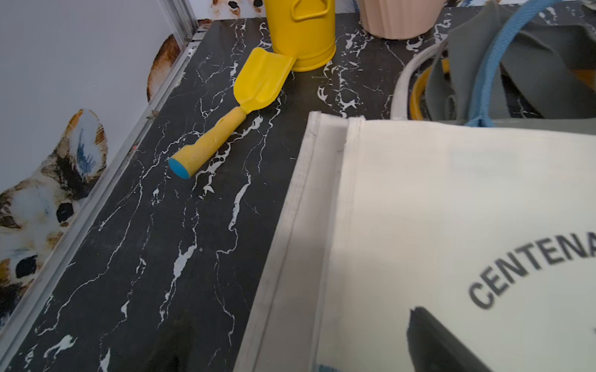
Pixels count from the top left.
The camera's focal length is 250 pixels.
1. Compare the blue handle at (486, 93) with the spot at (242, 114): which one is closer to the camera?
The blue handle at (486, 93).
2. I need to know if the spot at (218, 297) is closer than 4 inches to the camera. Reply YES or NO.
NO.
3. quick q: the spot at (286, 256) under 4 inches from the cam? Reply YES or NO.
NO.
